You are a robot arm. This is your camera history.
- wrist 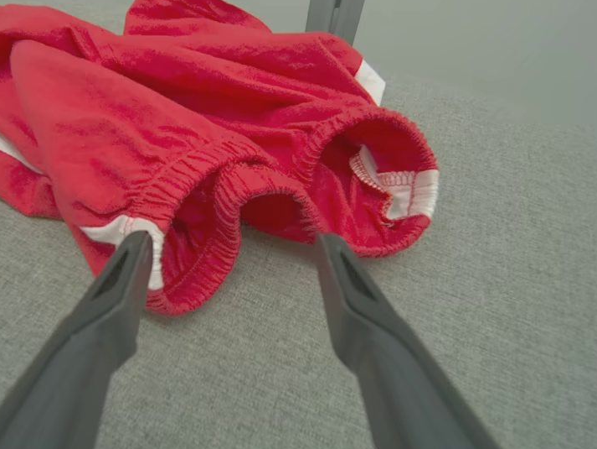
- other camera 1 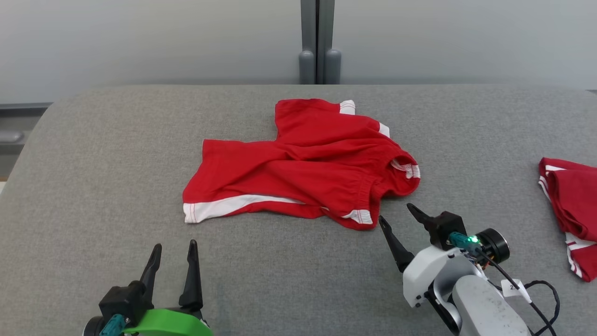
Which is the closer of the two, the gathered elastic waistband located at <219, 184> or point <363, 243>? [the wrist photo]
gathered elastic waistband located at <219, 184>
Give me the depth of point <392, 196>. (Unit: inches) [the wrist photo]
8.1
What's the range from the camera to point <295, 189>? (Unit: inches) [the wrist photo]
6.0
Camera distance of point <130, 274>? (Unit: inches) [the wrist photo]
3.4
